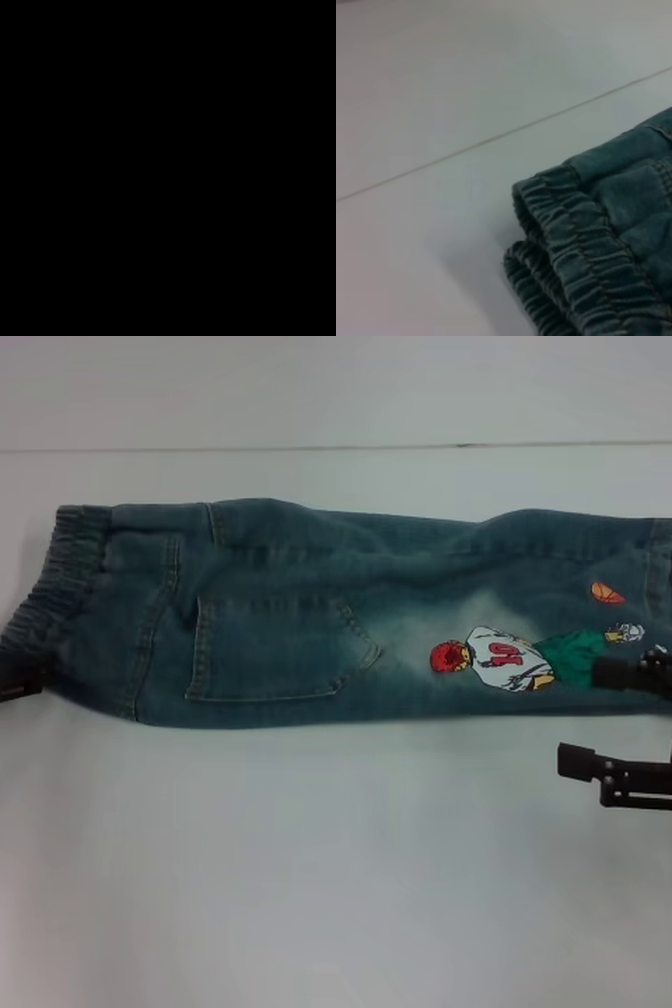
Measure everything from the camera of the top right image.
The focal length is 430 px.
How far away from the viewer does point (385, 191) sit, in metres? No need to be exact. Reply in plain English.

0.34 m or so.

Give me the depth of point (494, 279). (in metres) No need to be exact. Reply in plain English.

Close to 0.26 m.

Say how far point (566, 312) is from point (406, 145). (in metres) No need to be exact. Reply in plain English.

They're about 0.23 m apart.

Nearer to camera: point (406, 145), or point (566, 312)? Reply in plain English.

Point (566, 312) is closer.

